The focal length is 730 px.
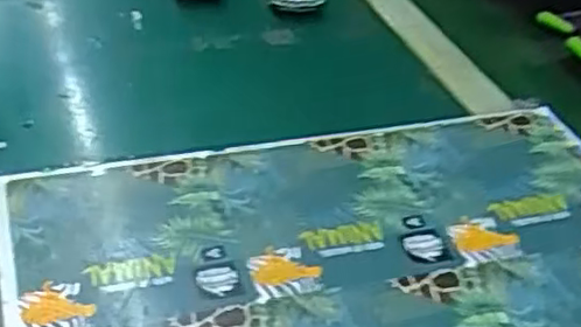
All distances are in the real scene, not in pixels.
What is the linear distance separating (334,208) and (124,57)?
0.865 feet

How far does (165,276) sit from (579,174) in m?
0.32

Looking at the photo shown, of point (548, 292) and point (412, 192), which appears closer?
point (548, 292)

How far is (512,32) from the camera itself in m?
0.86

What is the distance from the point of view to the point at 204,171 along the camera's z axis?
542mm

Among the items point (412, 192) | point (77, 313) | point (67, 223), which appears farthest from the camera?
point (412, 192)

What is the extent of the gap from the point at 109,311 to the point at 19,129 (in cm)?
20.7

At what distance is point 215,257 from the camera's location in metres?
0.48

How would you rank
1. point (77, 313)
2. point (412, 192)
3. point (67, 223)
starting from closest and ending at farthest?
point (77, 313) < point (67, 223) < point (412, 192)

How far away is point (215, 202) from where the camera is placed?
51.8cm

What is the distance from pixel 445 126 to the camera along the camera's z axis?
24.27 inches

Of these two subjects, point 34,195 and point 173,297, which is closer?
point 173,297

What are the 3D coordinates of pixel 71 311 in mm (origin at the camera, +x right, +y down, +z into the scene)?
(-132, 89, 426)

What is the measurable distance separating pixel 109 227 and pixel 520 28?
54.3 centimetres

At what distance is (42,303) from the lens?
0.43 meters

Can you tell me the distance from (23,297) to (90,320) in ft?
0.15

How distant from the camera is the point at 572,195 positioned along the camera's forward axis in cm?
56.6

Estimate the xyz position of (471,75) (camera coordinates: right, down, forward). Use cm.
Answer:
(16.2, -7.9, 70.8)

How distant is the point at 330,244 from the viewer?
499mm

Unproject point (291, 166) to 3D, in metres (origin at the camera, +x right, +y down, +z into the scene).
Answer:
(-0.001, 0.003, 0.560)

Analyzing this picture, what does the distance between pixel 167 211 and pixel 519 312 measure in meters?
0.23

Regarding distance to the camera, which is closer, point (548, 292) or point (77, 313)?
point (77, 313)

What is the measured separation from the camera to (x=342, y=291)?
46.9cm
